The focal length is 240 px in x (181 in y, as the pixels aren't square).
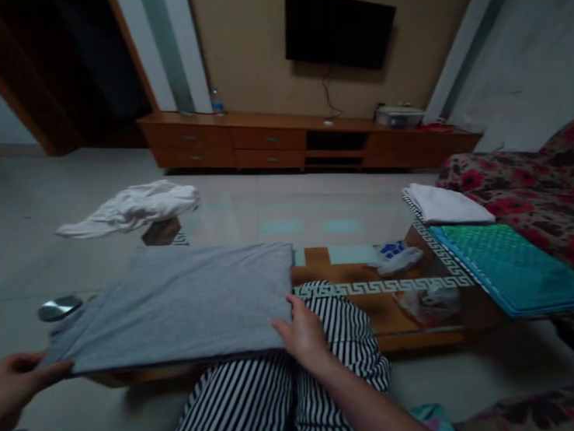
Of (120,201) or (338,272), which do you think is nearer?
(120,201)

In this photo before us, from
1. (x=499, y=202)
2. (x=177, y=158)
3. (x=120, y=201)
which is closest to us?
(x=120, y=201)

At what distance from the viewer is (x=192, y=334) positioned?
1.356 ft

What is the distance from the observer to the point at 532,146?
4.862 ft

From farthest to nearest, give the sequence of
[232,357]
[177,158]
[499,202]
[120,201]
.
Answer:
[177,158] > [499,202] > [120,201] > [232,357]

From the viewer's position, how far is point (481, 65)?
1.66 metres

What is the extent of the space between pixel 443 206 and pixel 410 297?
1.305 feet

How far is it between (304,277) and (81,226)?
25.14 inches

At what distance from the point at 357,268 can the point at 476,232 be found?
1.502 ft

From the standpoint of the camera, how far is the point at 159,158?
2.00 m

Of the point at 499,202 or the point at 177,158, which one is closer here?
the point at 499,202

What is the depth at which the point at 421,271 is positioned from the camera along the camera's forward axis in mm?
922

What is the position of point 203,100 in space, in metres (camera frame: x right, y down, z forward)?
(-0.572, -1.098, 1.923)

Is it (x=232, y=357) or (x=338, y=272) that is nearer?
(x=232, y=357)

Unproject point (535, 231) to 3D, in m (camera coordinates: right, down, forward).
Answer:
(0.911, 0.078, 0.728)

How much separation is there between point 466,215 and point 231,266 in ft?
2.25

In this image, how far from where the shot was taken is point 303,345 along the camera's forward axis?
331 mm

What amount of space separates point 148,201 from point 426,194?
0.84 meters

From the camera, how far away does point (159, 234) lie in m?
0.83

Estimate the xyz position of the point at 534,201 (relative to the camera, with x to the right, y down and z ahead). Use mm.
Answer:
(1048, -82, 849)

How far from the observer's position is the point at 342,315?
0.46 metres

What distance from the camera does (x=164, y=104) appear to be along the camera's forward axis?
197.3 centimetres

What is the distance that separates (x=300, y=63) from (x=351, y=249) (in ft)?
6.41
